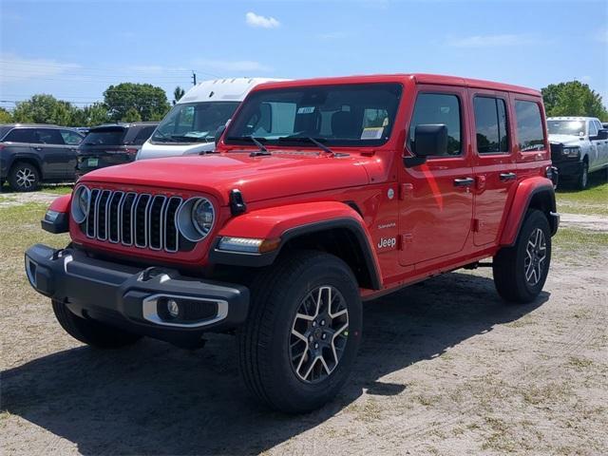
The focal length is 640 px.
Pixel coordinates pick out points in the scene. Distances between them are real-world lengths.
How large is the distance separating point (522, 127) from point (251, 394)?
3.98 meters

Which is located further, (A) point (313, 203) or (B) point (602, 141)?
(B) point (602, 141)

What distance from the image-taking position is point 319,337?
12.3 feet

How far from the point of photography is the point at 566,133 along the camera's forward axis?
1716 centimetres

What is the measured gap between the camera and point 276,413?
374 centimetres

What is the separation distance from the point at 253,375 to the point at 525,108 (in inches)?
168

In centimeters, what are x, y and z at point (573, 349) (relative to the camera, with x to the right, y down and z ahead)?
(207, 93, 492)

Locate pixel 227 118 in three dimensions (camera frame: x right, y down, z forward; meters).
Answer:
(-1.29, -1.85, 10.79)

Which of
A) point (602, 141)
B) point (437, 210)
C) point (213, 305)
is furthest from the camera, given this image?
point (602, 141)

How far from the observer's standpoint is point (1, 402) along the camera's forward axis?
3.93 meters

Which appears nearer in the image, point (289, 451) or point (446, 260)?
point (289, 451)

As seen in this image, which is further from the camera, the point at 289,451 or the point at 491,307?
the point at 491,307

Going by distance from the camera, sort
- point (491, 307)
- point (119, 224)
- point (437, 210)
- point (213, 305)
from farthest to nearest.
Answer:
point (491, 307) > point (437, 210) > point (119, 224) > point (213, 305)

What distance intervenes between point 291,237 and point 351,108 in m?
1.62

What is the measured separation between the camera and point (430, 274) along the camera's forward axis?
4.90 meters

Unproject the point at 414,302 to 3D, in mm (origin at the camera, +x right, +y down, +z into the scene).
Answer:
(1081, 728, 6246)

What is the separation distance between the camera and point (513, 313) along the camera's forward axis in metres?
5.95

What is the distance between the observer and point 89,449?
10.9 feet

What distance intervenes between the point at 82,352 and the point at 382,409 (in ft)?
7.64

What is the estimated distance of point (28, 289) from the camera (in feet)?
21.2

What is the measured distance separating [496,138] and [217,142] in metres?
2.45

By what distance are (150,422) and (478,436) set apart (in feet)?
6.01

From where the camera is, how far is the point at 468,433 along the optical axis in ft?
11.5
